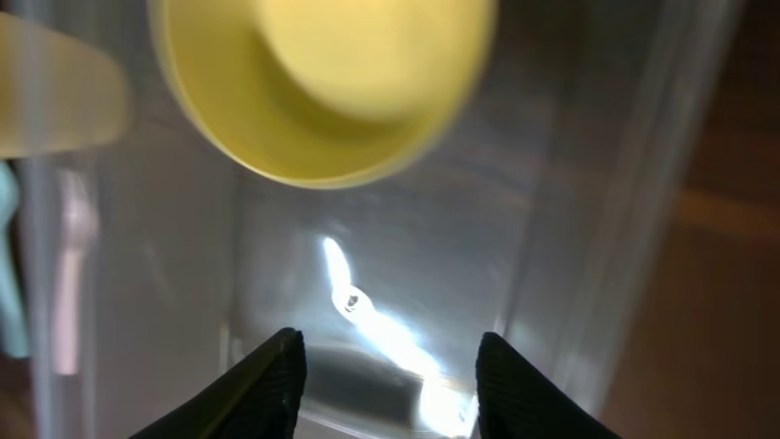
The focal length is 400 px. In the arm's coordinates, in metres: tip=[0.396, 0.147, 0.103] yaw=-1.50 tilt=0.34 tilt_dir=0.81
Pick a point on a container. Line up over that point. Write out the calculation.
Container: at (496, 242)
Going straight down, the gripper lands at: (438, 248)
Offset right in the image ≈ 0.027 m
Offset up in the image ≈ 0.005 m
Image right, in the arm's axes = (cos(yaw), sin(yaw)) = (cos(-1.50), sin(-1.50)) = (0.071, -0.997)
Image up, in the arm's axes = (-sin(yaw), cos(yaw)) = (0.997, 0.071)
Move = offset right · image right + offset up · image up = 0.027 · (0.071, -0.997) + 0.005 · (0.997, 0.071) = (0.007, -0.027) m
New position = tip + move = (0.396, 0.147) + (0.007, -0.027) = (0.403, 0.120) m
Distance to move = √(0.007² + (-0.027)²) = 0.028 m
Lined up before moving (within 0.02 m)? 0.028 ≥ 0.02, so no
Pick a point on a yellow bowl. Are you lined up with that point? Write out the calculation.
Yellow bowl: at (241, 120)
Going straight down, the gripper lands at: (438, 248)
Offset right in the image ≈ -0.073 m
Offset up in the image ≈ 0.061 m
Image right, in the arm's axes = (cos(yaw), sin(yaw)) = (cos(-1.50), sin(-1.50)) = (0.071, -0.997)
Image up, in the arm's axes = (-sin(yaw), cos(yaw)) = (0.997, 0.071)
Move = offset right · image right + offset up · image up = -0.073 · (0.071, -0.997) + 0.061 · (0.997, 0.071) = (0.056, 0.077) m
New position = tip + move = (0.396, 0.147) + (0.056, 0.077) = (0.452, 0.224) m
Distance to move = √(0.056² + 0.077²) = 0.095 m
Lined up (within 0.02 m)? 0.095 ≥ 0.02, so no
